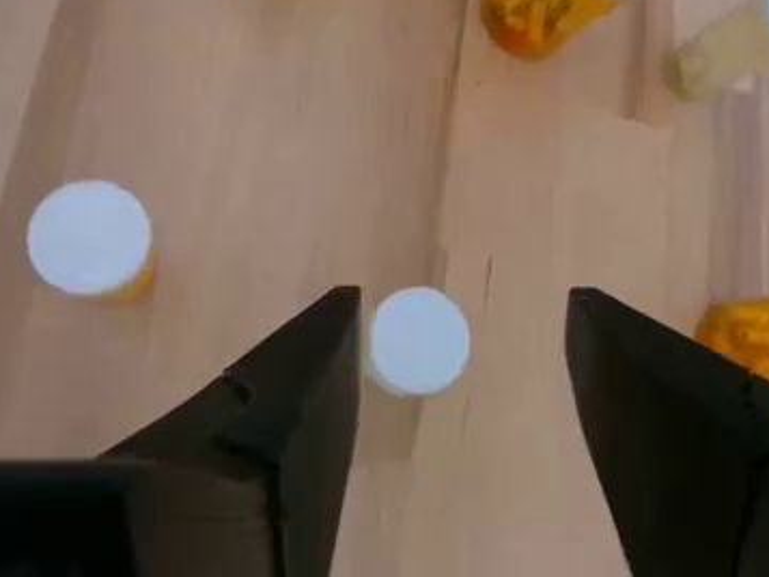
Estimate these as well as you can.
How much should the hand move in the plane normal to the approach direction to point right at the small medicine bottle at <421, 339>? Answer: Left by 0.7 centimeters and down by 3.9 centimeters
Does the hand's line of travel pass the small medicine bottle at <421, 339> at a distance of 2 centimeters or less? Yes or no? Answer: No
